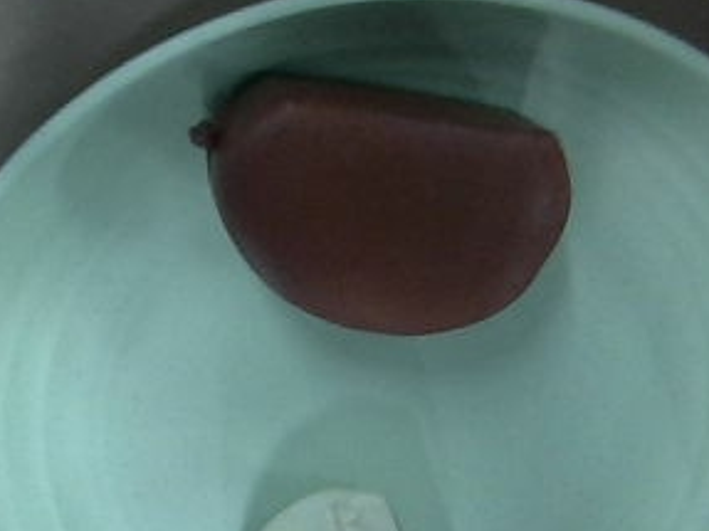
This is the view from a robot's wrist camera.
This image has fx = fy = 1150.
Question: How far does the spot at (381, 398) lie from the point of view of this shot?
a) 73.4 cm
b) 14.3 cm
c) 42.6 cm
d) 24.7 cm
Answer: d) 24.7 cm

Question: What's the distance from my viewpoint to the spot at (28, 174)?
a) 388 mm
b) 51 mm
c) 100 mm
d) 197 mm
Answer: d) 197 mm

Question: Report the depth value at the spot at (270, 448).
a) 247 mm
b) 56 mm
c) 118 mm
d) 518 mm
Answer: a) 247 mm

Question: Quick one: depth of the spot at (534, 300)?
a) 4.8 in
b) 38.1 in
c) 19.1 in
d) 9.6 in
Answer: d) 9.6 in

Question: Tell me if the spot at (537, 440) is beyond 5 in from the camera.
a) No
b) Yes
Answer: b) Yes

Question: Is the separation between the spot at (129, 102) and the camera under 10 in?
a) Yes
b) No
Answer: a) Yes

